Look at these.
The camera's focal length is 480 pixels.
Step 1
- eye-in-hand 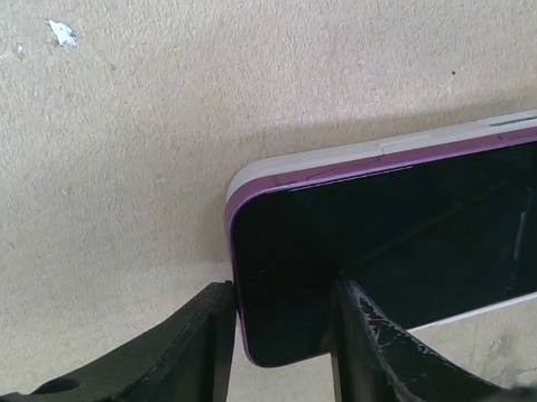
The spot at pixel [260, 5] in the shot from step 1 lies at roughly 13 cm from the camera.
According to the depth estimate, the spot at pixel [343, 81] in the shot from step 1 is 14 cm from the camera.
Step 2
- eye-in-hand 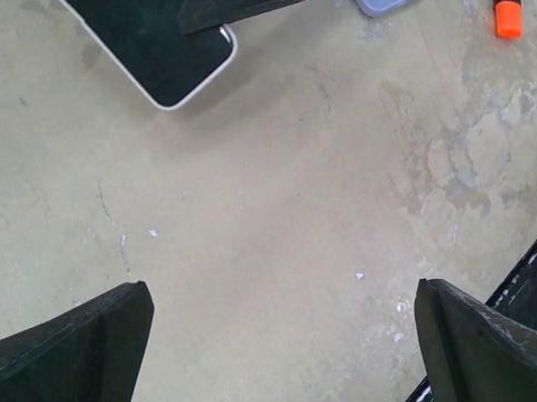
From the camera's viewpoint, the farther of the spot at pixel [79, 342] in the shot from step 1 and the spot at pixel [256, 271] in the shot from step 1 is the spot at pixel [79, 342] in the shot from step 1.
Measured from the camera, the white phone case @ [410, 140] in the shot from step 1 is 15 cm away.
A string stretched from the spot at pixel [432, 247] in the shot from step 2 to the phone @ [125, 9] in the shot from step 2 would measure 30 cm.
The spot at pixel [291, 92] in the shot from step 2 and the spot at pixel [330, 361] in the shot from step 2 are 22 cm apart.
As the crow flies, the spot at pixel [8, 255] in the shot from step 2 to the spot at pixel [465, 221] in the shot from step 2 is 36 cm.
